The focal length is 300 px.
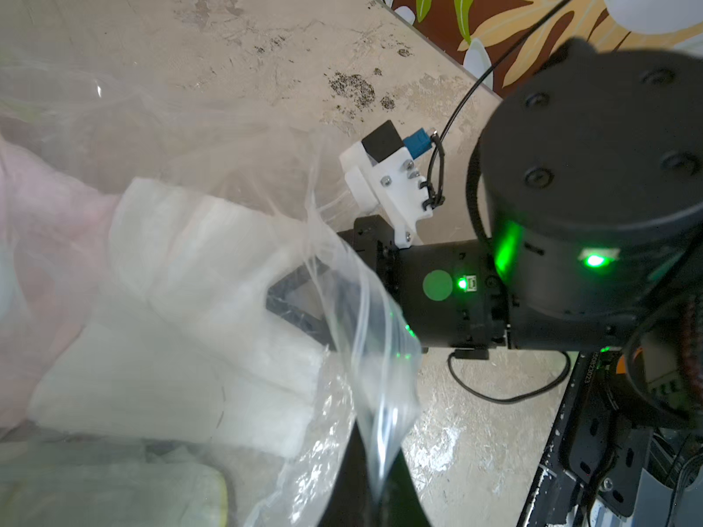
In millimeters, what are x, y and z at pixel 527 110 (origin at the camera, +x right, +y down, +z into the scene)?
(50, -40, 78)

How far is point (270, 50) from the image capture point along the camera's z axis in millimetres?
360

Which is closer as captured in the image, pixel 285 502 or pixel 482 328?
pixel 482 328

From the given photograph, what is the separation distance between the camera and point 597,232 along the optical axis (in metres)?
0.061

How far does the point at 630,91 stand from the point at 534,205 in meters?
0.037

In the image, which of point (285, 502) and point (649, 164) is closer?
point (649, 164)

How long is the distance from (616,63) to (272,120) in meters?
0.313

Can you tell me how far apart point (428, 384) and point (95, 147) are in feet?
1.175

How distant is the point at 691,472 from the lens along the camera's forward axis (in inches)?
10.37

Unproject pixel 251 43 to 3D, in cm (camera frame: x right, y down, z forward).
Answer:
(-11.7, -24.6, 35.8)

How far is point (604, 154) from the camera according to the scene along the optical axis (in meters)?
0.065

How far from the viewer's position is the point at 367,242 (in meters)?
0.150

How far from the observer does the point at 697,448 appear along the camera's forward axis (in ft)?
0.887

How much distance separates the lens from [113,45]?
32.5 centimetres

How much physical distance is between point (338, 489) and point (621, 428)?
33.8cm

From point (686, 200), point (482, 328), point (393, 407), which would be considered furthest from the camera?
point (482, 328)

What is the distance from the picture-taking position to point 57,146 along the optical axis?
0.278m
